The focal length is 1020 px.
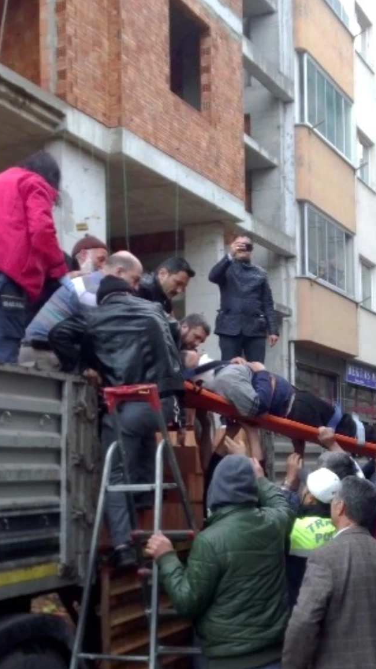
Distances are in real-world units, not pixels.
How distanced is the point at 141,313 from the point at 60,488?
1049 mm

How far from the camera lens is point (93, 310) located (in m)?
5.47

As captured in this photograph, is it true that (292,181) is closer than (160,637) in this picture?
No

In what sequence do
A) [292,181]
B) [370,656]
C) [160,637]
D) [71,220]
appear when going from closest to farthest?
[370,656]
[160,637]
[71,220]
[292,181]

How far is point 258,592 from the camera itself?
4531mm

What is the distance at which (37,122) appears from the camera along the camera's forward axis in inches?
447

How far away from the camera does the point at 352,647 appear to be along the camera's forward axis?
14.6 feet

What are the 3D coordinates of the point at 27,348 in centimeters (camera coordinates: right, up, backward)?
(-95, -8, -608)

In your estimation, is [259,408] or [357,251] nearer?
[259,408]

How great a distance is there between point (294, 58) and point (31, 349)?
15.7 meters

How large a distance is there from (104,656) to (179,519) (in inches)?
54.7

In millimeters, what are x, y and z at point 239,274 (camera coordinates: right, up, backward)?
(486, 561, -9610)

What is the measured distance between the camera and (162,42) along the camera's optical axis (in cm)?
1349

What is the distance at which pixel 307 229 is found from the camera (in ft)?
66.5

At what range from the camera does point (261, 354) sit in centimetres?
1005

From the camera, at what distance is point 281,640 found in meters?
4.60

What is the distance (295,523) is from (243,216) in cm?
1066

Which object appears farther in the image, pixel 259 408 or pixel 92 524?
pixel 259 408

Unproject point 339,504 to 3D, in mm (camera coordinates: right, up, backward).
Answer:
(705, -795, -4714)

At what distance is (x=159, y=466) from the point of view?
15.8ft

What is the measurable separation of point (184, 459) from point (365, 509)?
1.63 metres

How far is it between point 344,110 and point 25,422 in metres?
19.7

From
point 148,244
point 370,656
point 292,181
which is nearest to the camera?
point 370,656
